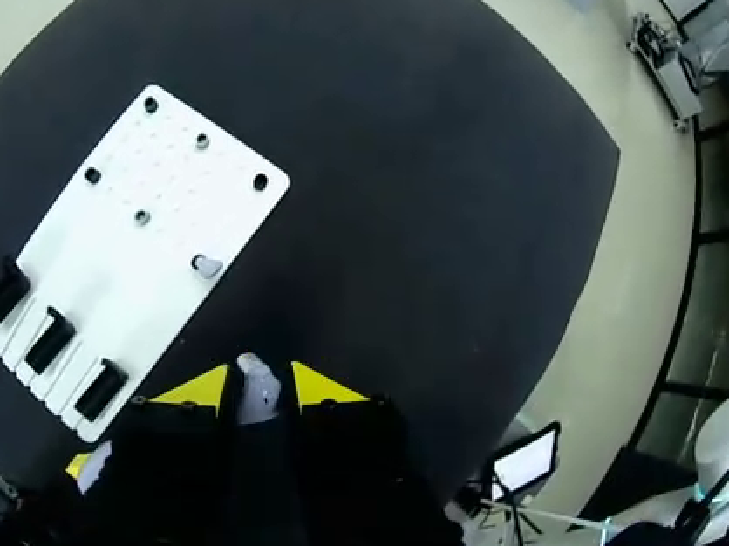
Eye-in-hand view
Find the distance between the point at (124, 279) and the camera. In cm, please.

Estimated at 24.7 centimeters.

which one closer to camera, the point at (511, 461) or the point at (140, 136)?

Going with the point at (140, 136).

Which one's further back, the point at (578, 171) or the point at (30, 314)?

That's the point at (578, 171).

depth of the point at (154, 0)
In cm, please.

Looks like 25.5 centimeters.

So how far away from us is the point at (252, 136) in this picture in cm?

The point at (252, 136) sits about 28.5 centimeters away.

